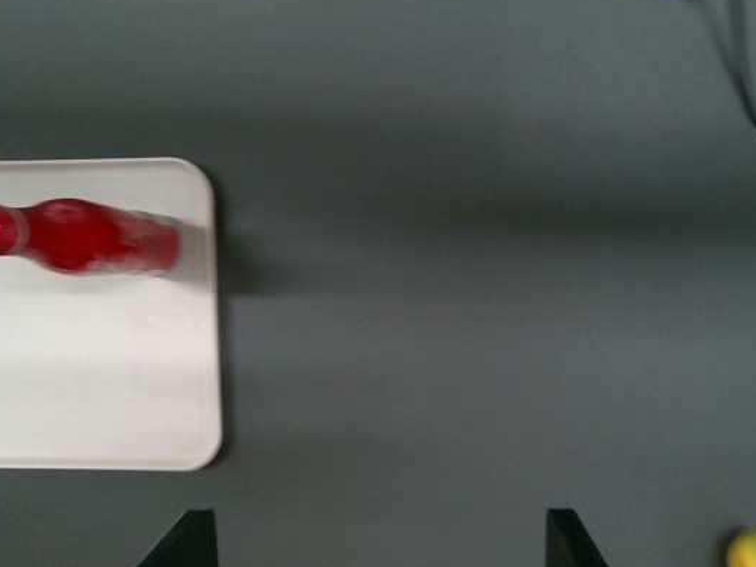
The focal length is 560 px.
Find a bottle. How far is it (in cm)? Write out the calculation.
Position in the image: (76, 237)
Edges: (64, 199), (64, 273)
Size in pixels = 273 - 199 = 74 px
Actual size: about 4.7 cm
Depth = focal length * actual size / size in pixels = 560 * 4.7 / 74 = 35.6 cm
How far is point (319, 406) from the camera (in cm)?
48.7
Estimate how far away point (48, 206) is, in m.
0.34
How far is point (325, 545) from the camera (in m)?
0.50
